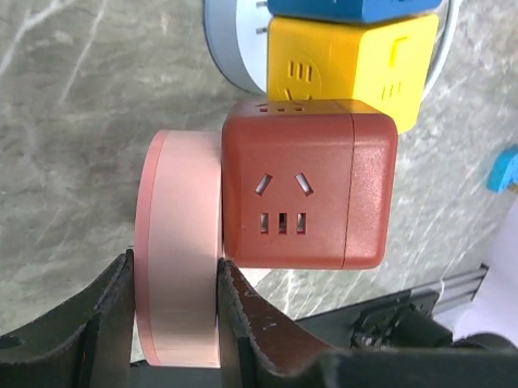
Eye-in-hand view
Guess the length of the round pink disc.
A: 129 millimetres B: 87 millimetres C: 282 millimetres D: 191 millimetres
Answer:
B
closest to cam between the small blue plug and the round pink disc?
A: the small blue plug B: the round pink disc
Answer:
B
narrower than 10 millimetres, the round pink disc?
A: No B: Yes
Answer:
A
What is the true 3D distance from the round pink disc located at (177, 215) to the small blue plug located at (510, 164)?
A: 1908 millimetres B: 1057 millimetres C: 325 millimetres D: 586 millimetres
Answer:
D
